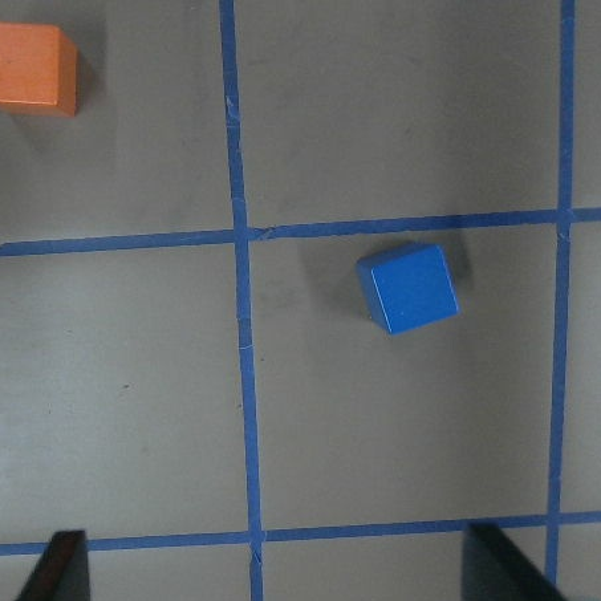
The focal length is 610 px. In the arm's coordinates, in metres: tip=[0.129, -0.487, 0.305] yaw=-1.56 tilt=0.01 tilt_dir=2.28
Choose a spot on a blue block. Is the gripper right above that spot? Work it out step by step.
Blue block: pixel (406, 285)
Where the gripper would land: (247, 353)
Offset right in the picture ≈ 0.106 m
Offset up in the picture ≈ 0.053 m
Picture right, in the arm's axes = (cos(yaw), sin(yaw)) = (cos(-1.56), sin(-1.56)) = (0.011, -1.000)
Picture up, in the arm's axes = (-sin(yaw), cos(yaw)) = (1.000, 0.011)
Move = offset right × picture right + offset up × picture up = 0.106 × (0.011, -1.000) + 0.053 × (1.000, 0.011) = (0.054, -0.105) m
Goal = tip + move = (0.129, -0.487) + (0.054, -0.105) = (0.183, -0.592) m
Length of the move = √(0.054² + (-0.105)²) = 0.118 m
Lined up (within 0.02 m)? 0.118 ≥ 0.02, so no
